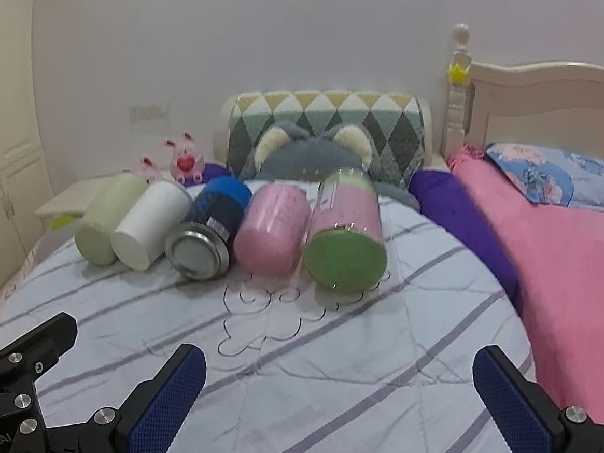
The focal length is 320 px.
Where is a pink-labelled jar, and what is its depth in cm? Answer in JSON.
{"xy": [270, 236], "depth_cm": 25.8}
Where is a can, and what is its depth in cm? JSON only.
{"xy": [198, 247], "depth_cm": 25.6}
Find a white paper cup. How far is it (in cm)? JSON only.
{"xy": [163, 205], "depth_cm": 29.4}
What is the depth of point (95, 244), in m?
0.273
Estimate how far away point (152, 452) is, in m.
0.064
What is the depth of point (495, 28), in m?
0.846
